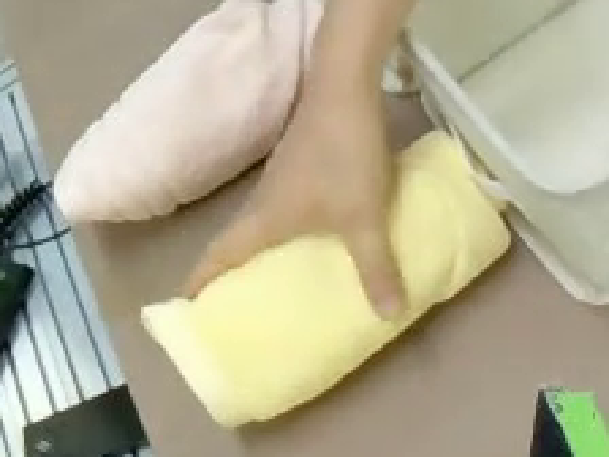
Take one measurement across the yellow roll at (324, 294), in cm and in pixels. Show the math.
Physical span ≈ 20.8 cm
Endpoints: (186, 380), (484, 196)
Span in the image = √((484 - 186)² + (380 - 196)²) = 350 px
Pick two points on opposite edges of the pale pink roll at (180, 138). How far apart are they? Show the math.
Physical span ≈ 22.5 cm
Endpoints: (98, 221), (315, 3)
Span in the image = √((315 - 98)² + (221 - 3)²) = 308 px
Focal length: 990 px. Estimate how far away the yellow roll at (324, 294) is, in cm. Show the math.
Distance from the camera = focal length · physical span / span in the image = 990 · 20.8 / 350 = 58.8 cm
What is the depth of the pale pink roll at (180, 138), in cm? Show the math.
Distance from the camera = focal length · physical span / span in the image = 990 · 22.5 / 308 = 72.3 cm
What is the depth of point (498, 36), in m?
0.694
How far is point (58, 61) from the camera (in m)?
0.920
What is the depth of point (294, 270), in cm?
58.0
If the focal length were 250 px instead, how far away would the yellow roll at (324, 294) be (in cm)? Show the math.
Distance from the camera = focal length · physical span / span in the image = 250 · 20.8 / 350 = 14.9 cm
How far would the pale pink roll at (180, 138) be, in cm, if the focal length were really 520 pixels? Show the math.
Distance from the camera = focal length · physical span / span in the image = 520 · 22.5 / 308 = 38.0 cm
